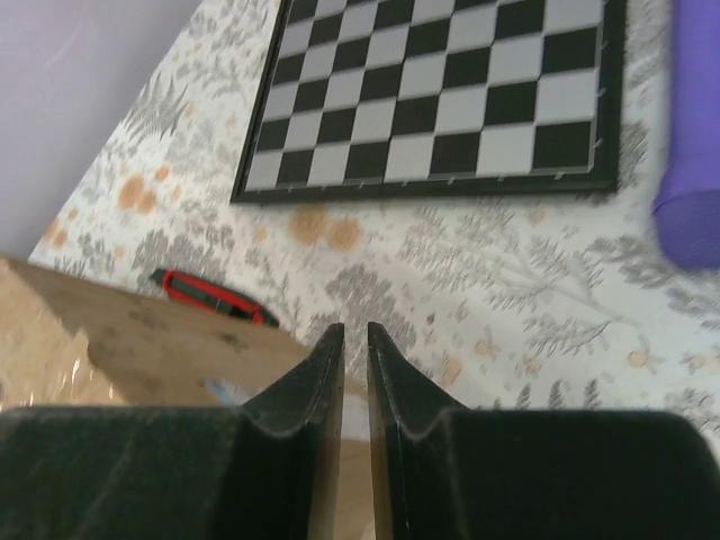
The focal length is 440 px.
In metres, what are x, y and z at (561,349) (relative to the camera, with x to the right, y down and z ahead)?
(0.124, 0.046, 0.270)

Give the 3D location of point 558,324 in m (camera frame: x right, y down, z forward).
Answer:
(0.123, 0.031, 0.274)

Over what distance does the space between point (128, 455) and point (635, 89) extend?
1.157ft

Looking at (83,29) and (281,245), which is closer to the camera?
(281,245)

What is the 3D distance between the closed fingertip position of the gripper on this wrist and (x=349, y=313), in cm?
19.8

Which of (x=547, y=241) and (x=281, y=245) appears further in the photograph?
(x=281, y=245)

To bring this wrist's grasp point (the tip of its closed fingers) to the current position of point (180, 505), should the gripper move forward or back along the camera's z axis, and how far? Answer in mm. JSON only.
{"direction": "back", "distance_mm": 115}

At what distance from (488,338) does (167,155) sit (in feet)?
1.404

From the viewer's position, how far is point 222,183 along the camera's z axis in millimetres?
459

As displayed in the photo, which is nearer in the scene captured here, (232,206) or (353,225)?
(353,225)

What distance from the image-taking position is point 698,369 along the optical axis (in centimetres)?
23.6

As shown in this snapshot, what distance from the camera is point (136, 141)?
560 mm

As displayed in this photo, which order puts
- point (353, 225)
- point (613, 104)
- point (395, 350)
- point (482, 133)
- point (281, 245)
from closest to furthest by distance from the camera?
point (395, 350), point (613, 104), point (482, 133), point (353, 225), point (281, 245)

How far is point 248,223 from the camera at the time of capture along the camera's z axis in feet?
1.395

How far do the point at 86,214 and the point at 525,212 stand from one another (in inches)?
21.40

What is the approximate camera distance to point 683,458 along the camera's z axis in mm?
31

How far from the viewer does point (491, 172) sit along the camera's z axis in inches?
11.78

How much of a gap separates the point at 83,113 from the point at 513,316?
2.020ft

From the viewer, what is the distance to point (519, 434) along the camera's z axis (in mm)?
33

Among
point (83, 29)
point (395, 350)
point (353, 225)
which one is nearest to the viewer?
point (395, 350)

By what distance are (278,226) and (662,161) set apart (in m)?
0.295

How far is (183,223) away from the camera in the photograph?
0.471 metres

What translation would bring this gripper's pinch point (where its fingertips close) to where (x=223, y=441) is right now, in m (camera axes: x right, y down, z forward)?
(-0.011, -0.004, -0.109)

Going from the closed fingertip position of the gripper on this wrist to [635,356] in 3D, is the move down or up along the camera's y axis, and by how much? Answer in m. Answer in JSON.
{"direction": "down", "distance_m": 0.027}

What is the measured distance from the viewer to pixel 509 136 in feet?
0.984

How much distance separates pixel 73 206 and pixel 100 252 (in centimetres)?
11.5

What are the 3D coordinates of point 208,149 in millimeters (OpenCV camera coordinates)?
(-167, -139, 485)
